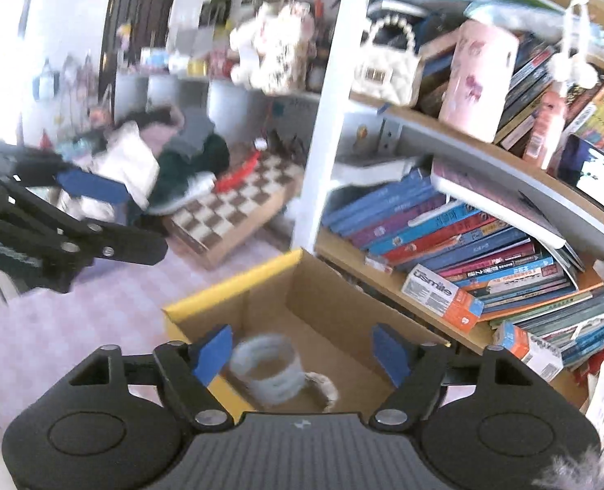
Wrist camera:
I want to know how far the watch at pixel x=323, y=387 is from the camera. Use meters. Roughly is fine. Just the number.
0.32
Nearer to camera: pixel x=203, y=166, or pixel x=72, y=116?
pixel x=203, y=166
What's the range from the camera to pixel x=84, y=112? Use meters. Roughly is fine. Just the number.
1.80
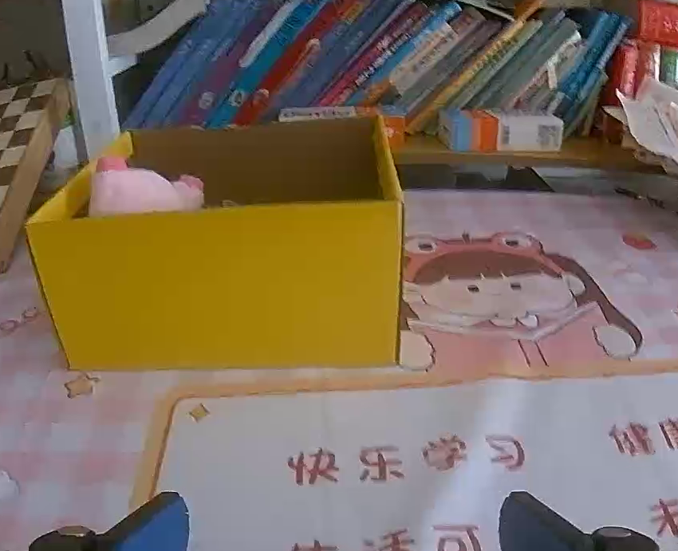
I want to know how far the yellow cardboard box at pixel x=234, y=284 is from the camera. Use meters. Roughly is fine. Just the number.
0.36
Nearer to camera: pixel x=196, y=272, or pixel x=417, y=509?
pixel x=417, y=509
What's the range from the camera to the pink plush toy at pixel x=146, y=188? Use meters. Roughly is fine. Just the number.
0.40
